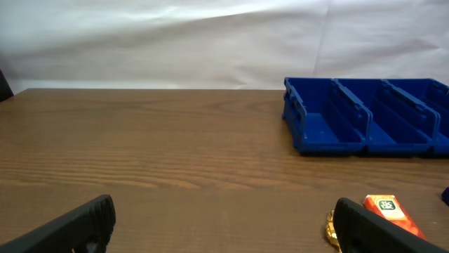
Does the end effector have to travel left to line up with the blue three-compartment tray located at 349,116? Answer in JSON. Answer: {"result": false}
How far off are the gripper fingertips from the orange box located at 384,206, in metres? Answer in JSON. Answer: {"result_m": 0.212}
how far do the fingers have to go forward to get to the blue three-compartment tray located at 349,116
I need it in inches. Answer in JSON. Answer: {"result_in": 11.6}
